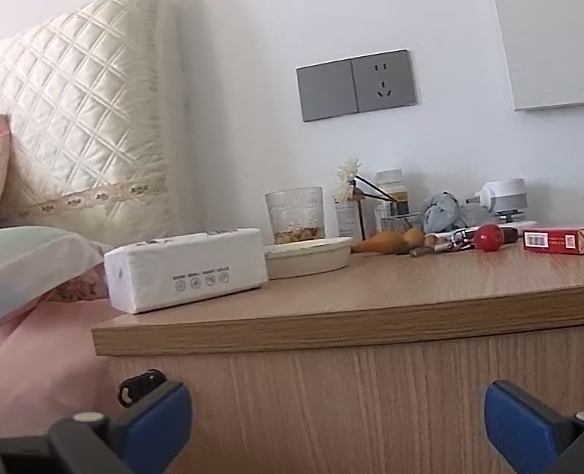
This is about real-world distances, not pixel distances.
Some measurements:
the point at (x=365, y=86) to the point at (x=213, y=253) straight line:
415 mm
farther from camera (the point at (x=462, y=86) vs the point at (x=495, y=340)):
the point at (x=462, y=86)
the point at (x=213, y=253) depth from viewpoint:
488 mm
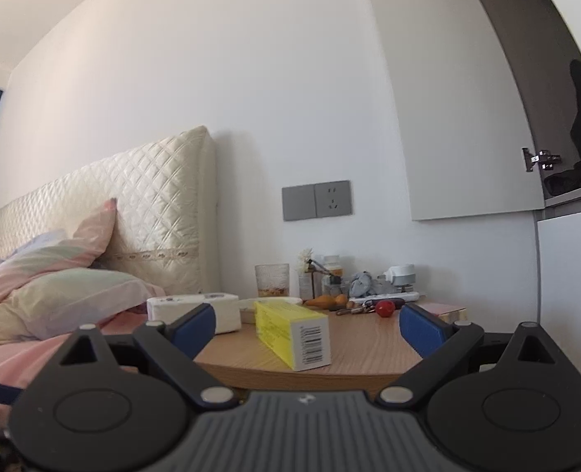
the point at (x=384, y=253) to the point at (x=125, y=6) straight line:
1654 mm
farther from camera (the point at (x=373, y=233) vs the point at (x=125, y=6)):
the point at (x=125, y=6)
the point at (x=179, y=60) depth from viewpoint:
901 mm
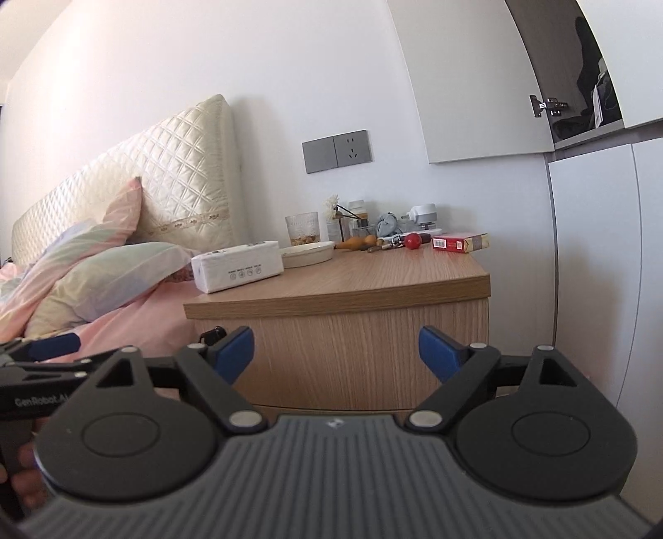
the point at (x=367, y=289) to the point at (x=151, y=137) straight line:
794 mm
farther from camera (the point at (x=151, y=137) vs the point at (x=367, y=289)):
the point at (x=151, y=137)
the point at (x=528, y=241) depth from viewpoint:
682 mm
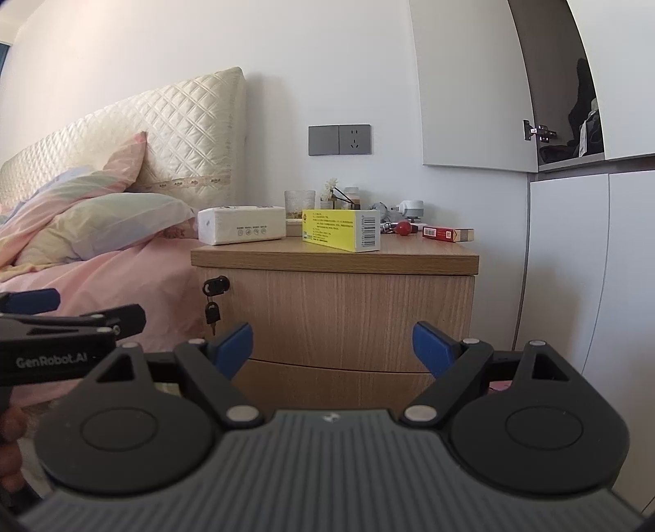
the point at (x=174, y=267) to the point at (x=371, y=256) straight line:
361 mm
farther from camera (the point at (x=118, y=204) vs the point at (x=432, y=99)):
the point at (x=432, y=99)
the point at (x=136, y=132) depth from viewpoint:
729 mm
